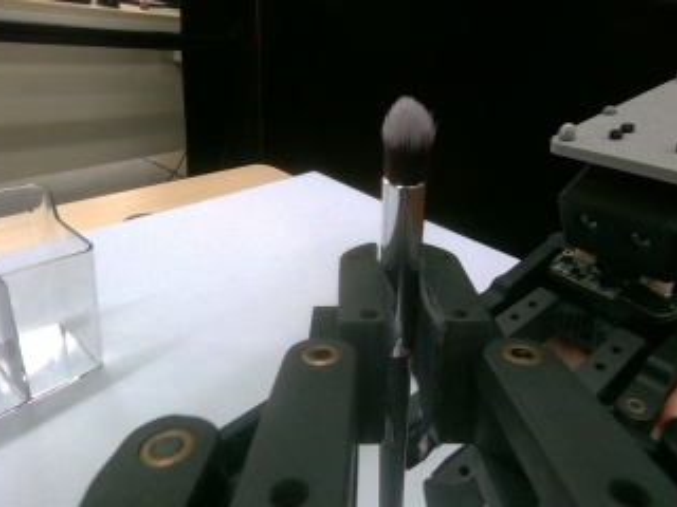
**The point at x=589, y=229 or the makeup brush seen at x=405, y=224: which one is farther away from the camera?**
The point at x=589, y=229

